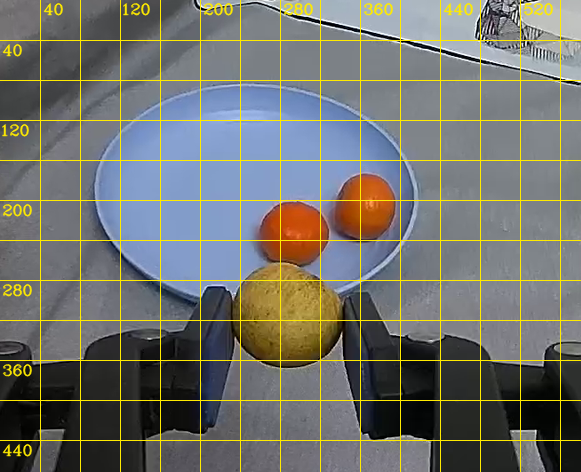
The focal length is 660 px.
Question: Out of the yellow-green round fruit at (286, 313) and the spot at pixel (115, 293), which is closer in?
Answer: Looks like the yellow-green round fruit at (286, 313).

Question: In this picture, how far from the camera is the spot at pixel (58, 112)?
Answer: The depth is 470 millimetres.

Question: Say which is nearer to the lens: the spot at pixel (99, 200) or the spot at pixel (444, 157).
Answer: The spot at pixel (99, 200) is the nearer one.

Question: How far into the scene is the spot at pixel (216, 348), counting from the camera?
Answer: 114 millimetres from the camera.

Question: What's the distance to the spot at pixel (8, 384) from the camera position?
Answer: Depth: 83 millimetres.

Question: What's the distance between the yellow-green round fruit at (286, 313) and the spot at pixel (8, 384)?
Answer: It comes to 65 millimetres.

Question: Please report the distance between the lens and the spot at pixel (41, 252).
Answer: 372 millimetres from the camera.

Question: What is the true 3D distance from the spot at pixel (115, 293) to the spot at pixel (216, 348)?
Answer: Close to 261 millimetres.

